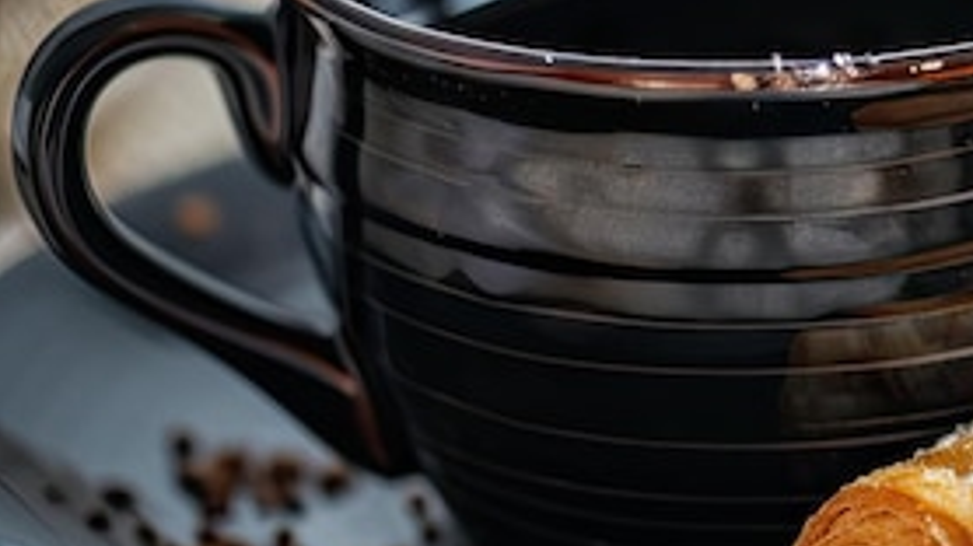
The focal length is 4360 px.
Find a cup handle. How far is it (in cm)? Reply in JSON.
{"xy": [152, 267], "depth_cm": 40.2}
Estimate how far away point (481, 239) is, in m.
0.381
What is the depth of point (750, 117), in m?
0.370
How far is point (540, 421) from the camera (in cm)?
38.7
